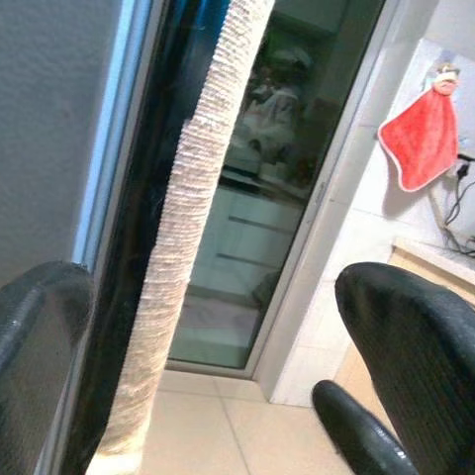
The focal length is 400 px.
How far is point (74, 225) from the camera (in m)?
0.127
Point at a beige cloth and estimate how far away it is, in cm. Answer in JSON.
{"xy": [204, 141], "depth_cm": 12.2}
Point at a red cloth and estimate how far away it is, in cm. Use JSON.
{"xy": [420, 139], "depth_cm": 108.1}
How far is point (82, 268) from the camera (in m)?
0.103
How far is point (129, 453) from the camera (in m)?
0.178
